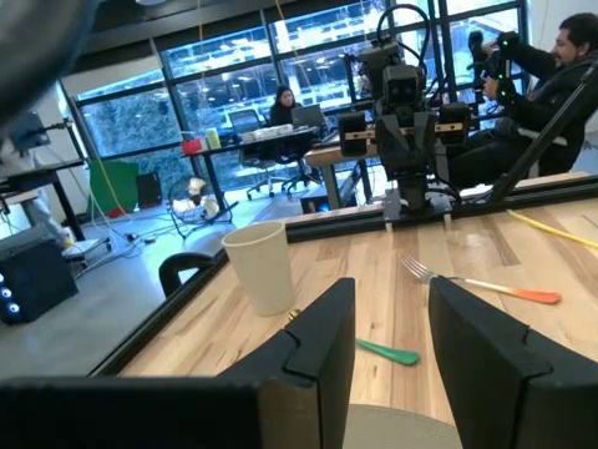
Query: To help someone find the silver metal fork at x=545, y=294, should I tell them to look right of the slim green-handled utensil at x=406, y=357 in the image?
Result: yes
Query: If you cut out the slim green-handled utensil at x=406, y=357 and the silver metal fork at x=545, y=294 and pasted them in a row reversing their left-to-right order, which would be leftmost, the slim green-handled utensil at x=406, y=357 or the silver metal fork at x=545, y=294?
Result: the silver metal fork
